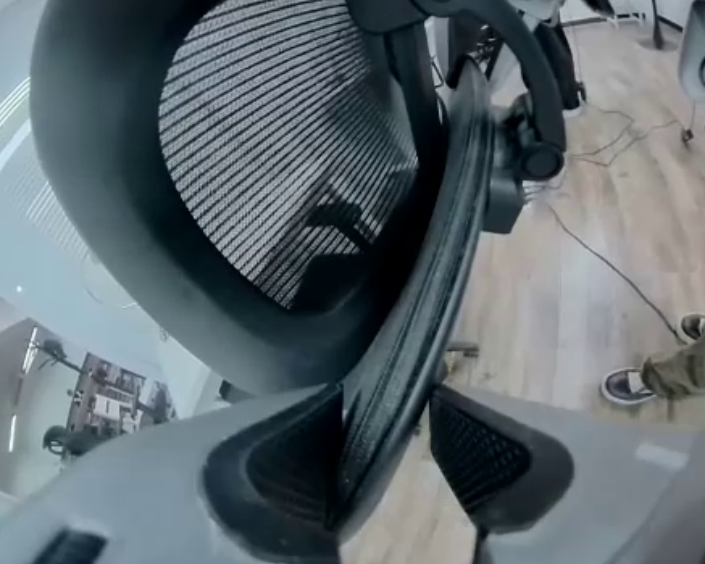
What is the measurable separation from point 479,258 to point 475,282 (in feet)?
0.425

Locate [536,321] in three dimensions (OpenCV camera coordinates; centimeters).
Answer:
(67.4, 15.6, 74.5)

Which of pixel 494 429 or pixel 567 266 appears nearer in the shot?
pixel 494 429

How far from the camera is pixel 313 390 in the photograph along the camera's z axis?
0.085m

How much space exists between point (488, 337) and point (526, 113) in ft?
2.739

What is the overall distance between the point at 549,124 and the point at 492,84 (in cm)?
8.1

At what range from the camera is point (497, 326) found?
0.841 meters

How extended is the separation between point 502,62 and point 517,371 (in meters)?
0.892

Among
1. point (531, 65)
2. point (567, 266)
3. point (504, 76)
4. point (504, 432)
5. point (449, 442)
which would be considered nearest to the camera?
point (504, 432)

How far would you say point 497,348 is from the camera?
0.801 metres

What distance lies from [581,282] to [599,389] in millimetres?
397

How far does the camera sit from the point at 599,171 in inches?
30.10

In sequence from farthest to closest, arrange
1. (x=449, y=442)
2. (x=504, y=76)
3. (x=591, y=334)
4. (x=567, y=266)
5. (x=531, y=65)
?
(x=567, y=266), (x=591, y=334), (x=504, y=76), (x=531, y=65), (x=449, y=442)

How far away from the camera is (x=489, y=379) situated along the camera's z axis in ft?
2.525

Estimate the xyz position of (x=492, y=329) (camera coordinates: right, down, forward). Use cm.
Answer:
(54.2, 19.3, 84.7)

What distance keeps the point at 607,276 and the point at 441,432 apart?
41.34 inches

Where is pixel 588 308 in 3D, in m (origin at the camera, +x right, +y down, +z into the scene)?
(0.830, 0.108, 0.631)

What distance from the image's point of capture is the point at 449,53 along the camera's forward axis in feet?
0.580

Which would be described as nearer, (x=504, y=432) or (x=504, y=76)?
(x=504, y=432)

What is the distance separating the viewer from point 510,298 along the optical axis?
85.3cm

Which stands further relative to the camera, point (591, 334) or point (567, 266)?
point (567, 266)

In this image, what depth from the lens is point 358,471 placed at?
0.077m

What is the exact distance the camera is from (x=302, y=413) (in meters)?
0.072
